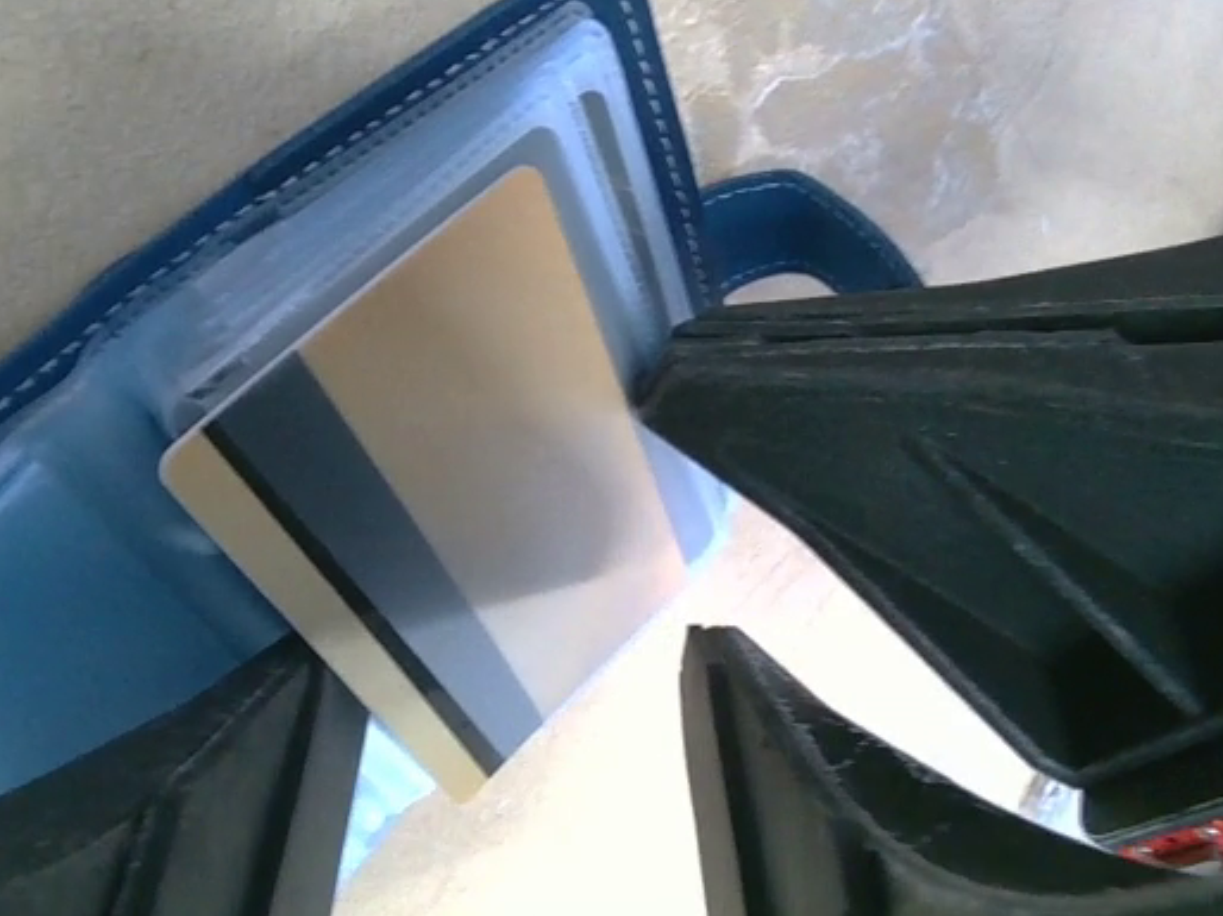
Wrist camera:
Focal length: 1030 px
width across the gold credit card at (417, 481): 5.4 cm.
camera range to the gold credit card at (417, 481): 12.6 cm.
